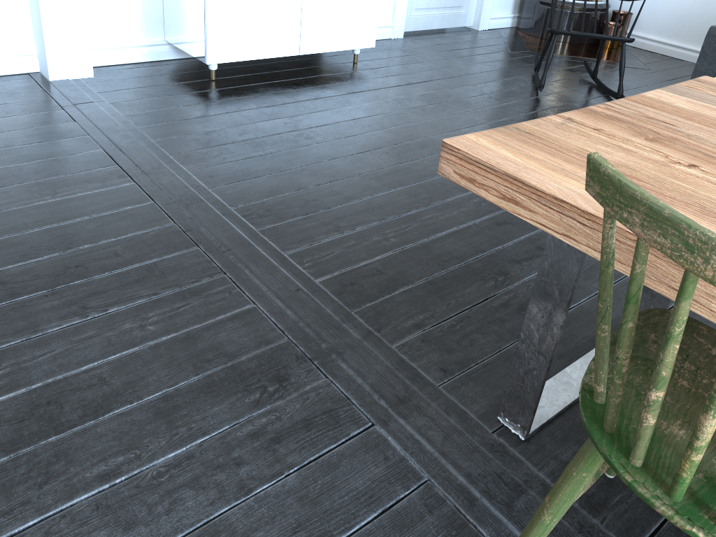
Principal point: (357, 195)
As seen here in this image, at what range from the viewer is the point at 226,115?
119 inches

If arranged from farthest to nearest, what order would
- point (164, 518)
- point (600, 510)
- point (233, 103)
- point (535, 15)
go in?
1. point (535, 15)
2. point (233, 103)
3. point (600, 510)
4. point (164, 518)

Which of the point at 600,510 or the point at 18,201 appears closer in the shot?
the point at 600,510

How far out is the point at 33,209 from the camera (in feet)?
6.79

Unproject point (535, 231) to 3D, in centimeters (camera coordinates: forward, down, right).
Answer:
(228, 13, 66)

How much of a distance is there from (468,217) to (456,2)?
11.2 feet

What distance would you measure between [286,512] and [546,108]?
2969 mm

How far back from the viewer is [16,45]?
3.21 meters

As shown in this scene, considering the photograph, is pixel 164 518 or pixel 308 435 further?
pixel 308 435

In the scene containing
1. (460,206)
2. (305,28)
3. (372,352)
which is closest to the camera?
(372,352)

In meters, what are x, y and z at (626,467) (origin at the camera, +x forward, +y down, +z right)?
(0.80, 0.36, 0.35)

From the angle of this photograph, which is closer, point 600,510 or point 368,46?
point 600,510

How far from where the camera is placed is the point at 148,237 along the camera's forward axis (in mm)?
1988

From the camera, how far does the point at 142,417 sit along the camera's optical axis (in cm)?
135

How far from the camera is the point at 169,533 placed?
112 centimetres

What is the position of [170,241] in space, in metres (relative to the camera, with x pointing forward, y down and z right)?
(1.98, 0.15, -0.60)

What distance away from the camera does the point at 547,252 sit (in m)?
1.23

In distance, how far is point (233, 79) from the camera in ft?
11.6

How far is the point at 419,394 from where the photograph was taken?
4.86ft

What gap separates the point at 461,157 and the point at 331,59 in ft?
10.7

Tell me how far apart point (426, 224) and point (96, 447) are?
132 centimetres

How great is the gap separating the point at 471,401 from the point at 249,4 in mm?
2557

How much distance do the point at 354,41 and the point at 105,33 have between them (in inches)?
57.9
